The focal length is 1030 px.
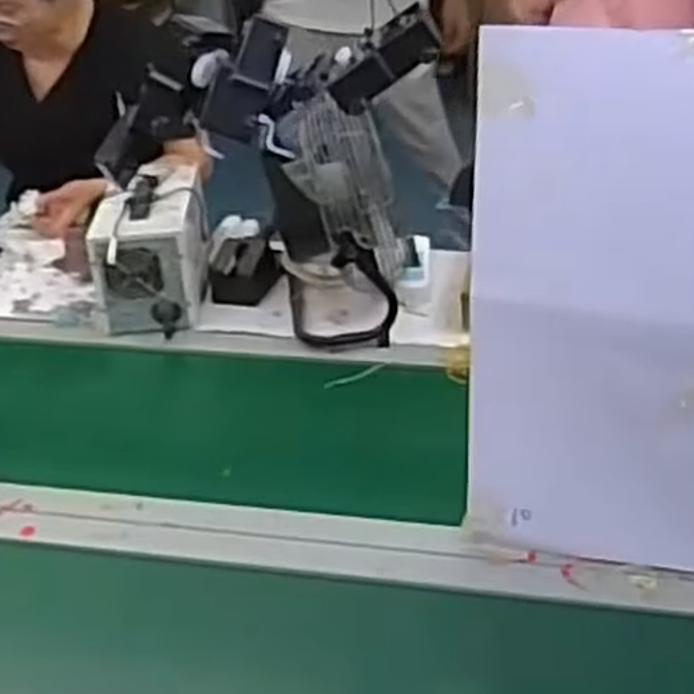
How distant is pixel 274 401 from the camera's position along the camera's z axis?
1300 millimetres

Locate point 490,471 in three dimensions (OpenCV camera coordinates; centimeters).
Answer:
(13.5, 11.7, 97.0)

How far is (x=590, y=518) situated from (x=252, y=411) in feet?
1.603

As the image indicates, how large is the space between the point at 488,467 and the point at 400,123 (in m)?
1.632

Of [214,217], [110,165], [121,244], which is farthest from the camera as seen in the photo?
[214,217]

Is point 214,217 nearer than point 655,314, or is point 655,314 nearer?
point 655,314

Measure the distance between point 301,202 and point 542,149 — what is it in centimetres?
55.5

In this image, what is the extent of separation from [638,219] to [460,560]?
0.384m

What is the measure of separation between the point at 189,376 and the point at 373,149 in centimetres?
38.9

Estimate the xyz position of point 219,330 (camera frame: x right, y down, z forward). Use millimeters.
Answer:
(-173, -22, 1421)

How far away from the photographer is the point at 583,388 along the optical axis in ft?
2.985

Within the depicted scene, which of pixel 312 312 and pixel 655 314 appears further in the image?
pixel 312 312

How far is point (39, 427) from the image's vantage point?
1.308 m

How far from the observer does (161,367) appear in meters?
1.334

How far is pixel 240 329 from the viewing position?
4.690 ft

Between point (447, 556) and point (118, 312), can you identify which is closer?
point (447, 556)

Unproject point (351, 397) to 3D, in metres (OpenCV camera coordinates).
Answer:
(0.005, 0.063, 1.282)

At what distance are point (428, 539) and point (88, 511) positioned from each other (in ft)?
1.194

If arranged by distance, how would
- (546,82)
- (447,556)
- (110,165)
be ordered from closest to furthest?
(546,82)
(110,165)
(447,556)

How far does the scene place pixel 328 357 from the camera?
1.366m

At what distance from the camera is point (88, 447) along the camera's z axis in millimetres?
1307

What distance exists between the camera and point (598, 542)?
0.978m

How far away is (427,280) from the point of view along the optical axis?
1.456 metres
